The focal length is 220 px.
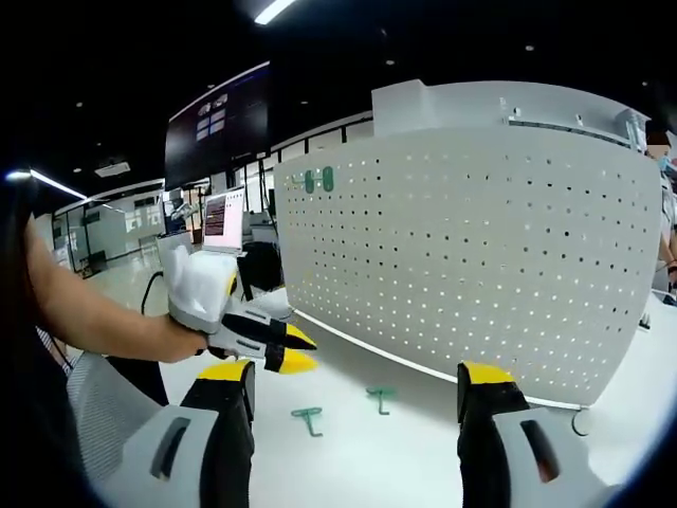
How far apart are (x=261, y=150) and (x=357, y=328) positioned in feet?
1.750

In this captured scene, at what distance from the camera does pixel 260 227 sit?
2.827m

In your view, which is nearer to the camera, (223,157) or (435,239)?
(435,239)

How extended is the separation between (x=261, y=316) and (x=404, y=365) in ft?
0.830

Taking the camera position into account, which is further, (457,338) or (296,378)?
(296,378)

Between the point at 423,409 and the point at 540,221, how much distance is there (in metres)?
0.288

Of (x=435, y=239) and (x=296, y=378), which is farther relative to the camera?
(x=296, y=378)

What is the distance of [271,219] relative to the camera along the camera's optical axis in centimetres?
285.1

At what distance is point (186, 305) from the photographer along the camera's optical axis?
16.4cm

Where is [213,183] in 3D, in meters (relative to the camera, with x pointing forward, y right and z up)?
(3.522, -2.675, 1.492)

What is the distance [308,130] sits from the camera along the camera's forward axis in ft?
13.328

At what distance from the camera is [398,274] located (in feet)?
1.071

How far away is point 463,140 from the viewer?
21.3 cm

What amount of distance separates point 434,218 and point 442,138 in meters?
0.105

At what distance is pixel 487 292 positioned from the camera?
9.57 inches

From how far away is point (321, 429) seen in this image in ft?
0.782

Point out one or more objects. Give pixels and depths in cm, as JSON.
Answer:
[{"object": "white pegboard", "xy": [475, 254], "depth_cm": 24.4}]

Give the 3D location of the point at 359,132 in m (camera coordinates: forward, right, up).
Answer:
(3.634, 0.129, 2.356)
